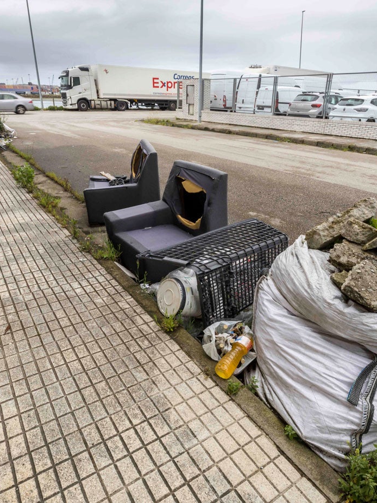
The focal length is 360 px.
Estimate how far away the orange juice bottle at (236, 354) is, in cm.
232.0
